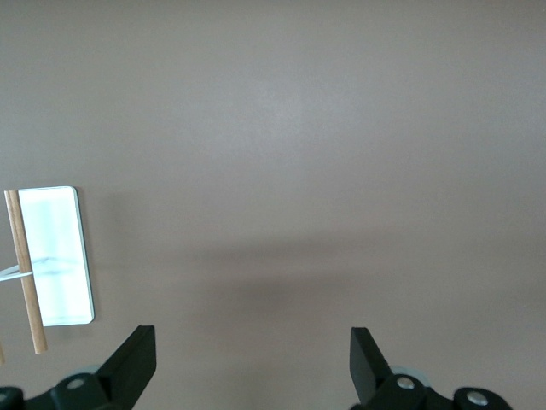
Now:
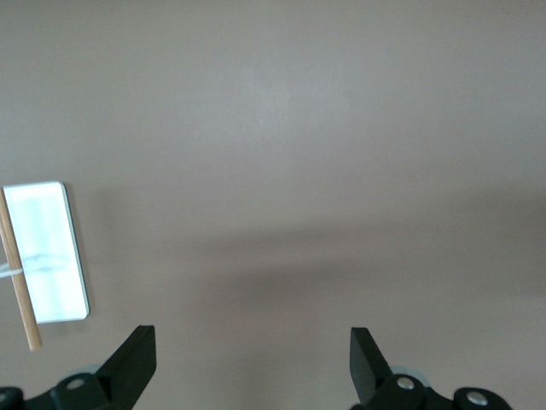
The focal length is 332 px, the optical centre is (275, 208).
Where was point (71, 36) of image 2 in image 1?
[90, 44]
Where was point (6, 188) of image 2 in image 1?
[20, 191]
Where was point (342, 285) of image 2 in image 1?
[349, 298]
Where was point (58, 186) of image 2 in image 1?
[70, 190]
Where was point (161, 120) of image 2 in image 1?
[175, 128]
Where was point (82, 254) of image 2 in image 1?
[90, 259]
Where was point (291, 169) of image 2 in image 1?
[301, 180]
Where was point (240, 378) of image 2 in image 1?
[243, 389]
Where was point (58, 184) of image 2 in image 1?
[70, 188]
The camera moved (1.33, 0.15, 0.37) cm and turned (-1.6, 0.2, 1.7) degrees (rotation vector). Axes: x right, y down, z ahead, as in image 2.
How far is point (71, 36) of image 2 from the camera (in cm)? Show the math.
Same point in image 1: (90, 44)
Lens distortion: small
With the camera's turn undone = (90, 44) rotated by (1.6, -0.2, -1.7) degrees = (81, 38)
Parallax in x = 81 − 71 = 10 px
Pixels from centre = 81 − 275 = -194 px
Depth = (focal length × move right − pixels from centre × move ahead) ÷ parallax = (332 × 1.33 − (-194) × 0.37) ÷ 10 = (441.56 − (-71.78)) ÷ 10 = 513.34 ÷ 10 = 51.3 cm
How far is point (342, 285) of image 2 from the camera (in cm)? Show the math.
Same point in image 1: (349, 298)
Lens distortion: small
With the camera's turn undone = (349, 298) rotated by (1.6, -0.2, -1.7) degrees = (350, 286)
Parallax in x = 350 − 342 = 8 px, too small to triangulate
Depth ≈ 56.4 cm
